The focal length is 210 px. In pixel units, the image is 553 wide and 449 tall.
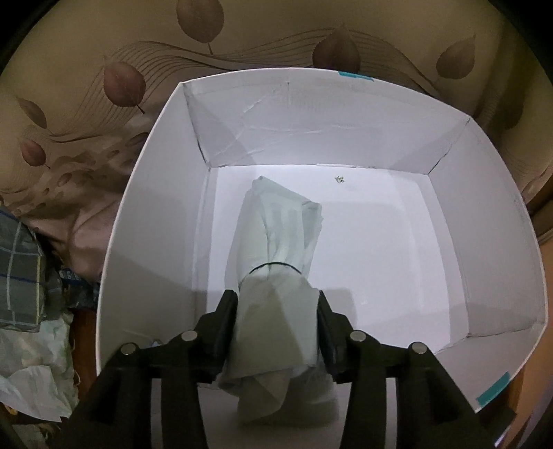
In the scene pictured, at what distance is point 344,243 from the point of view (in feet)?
0.63

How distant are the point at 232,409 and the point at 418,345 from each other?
15.5 centimetres

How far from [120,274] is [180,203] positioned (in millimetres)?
87

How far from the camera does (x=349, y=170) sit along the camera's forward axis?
0.736ft

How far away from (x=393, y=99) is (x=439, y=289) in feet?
0.65

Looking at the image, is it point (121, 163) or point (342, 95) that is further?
point (121, 163)

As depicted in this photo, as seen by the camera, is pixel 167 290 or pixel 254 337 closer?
pixel 254 337

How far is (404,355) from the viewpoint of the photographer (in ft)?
0.21

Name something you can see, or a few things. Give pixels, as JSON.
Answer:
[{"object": "white box", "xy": [484, 214]}, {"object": "leaf-patterned bedsheet", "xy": [86, 121]}]

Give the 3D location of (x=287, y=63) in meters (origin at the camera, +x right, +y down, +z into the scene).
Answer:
(0.015, -0.204, 0.187)

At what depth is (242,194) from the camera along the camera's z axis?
211 mm

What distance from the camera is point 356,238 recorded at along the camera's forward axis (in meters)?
0.20

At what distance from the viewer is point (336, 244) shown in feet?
0.63

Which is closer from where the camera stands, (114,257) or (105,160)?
(114,257)

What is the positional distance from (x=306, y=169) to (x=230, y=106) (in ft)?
0.35

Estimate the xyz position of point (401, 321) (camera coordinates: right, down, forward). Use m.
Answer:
(0.121, 0.080, 0.165)

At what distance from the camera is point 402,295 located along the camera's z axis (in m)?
0.17

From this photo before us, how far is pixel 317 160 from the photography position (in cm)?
21.9
